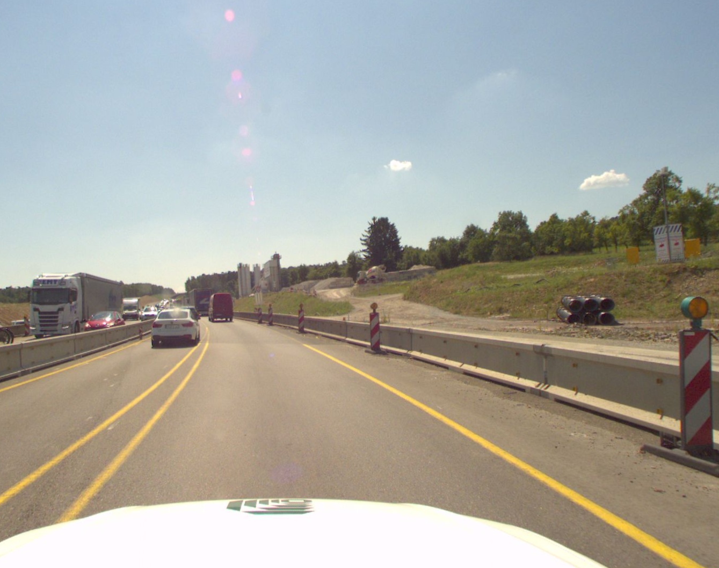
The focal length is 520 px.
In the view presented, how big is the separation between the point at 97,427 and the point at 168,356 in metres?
9.82

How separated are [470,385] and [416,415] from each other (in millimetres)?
2716

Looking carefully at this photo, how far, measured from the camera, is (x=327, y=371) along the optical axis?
1157cm

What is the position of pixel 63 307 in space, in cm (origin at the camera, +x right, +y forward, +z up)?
(-1779, 2856, -140)

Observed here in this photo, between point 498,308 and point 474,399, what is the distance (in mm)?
35963

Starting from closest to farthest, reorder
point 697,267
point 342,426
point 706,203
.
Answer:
point 342,426
point 697,267
point 706,203

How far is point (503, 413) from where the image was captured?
7325 millimetres

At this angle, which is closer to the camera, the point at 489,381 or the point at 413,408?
the point at 413,408

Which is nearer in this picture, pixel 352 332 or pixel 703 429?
pixel 703 429

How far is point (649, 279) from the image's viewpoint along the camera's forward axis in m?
37.1

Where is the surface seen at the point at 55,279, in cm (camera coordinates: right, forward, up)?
(-1858, 2891, 30)

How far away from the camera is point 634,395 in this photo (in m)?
6.74

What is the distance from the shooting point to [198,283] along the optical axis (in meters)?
74.1

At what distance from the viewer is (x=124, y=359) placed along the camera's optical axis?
1526cm

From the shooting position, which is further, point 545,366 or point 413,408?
point 545,366

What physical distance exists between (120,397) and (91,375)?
3651 millimetres

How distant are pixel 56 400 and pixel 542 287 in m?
39.6

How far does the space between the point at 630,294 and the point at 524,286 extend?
1143 cm

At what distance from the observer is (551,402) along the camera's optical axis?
8036 millimetres

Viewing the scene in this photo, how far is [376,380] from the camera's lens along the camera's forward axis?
402 inches

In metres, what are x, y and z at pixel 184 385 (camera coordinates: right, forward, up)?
(-3.45, 9.73, -1.97)

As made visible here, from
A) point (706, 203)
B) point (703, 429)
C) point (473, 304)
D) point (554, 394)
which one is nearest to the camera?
point (703, 429)

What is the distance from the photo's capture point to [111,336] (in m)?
20.2
